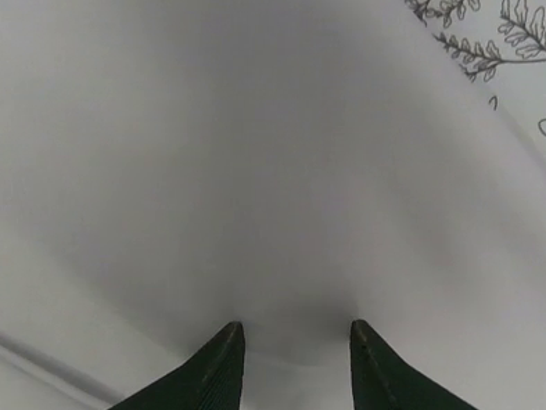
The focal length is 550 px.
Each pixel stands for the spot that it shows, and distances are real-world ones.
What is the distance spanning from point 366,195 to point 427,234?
0.020m

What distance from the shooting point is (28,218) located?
0.134 meters

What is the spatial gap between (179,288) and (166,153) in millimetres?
37

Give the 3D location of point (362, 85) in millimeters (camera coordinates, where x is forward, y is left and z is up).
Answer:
(125, -20, 27)

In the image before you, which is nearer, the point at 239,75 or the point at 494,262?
the point at 239,75

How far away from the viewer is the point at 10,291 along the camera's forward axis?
5.60 inches

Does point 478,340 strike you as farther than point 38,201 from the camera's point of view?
Yes

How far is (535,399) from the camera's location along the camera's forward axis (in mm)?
165

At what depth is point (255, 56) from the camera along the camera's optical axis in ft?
0.398

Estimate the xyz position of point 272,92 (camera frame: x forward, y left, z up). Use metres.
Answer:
(0.125, 0.000, 0.025)

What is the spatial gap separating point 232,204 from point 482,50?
67mm

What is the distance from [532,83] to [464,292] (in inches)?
2.25

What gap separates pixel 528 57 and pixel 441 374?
0.092 meters

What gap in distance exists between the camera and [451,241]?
0.462ft

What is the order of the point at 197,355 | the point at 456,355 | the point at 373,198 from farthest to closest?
1. the point at 456,355
2. the point at 373,198
3. the point at 197,355

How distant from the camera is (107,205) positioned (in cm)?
13.4

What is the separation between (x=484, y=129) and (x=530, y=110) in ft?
0.037

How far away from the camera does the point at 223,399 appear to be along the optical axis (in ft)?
0.346

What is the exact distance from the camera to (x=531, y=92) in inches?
4.97

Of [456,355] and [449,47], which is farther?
[456,355]

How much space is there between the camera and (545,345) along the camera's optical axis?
0.156m

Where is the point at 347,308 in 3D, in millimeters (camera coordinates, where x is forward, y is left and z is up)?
(148, -21, -29)

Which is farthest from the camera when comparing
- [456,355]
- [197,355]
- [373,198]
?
[456,355]
